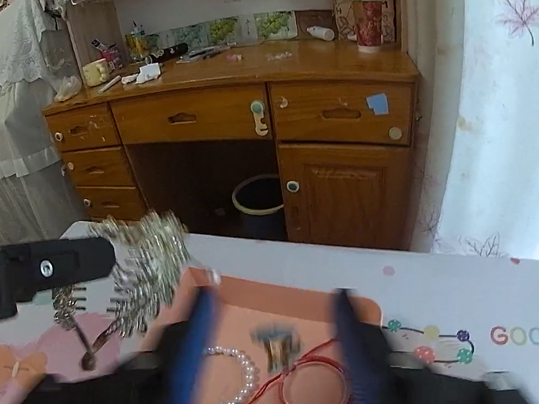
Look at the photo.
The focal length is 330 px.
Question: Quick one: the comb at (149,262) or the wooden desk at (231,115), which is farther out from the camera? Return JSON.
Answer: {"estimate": "wooden desk"}

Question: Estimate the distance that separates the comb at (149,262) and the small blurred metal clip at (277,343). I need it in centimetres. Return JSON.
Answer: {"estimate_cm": 18.8}

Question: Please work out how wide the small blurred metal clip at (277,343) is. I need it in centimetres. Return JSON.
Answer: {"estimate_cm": 3.4}

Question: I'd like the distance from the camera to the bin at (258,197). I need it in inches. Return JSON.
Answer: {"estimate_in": 50.4}

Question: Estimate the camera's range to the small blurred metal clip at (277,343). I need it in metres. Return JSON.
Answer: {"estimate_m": 0.281}

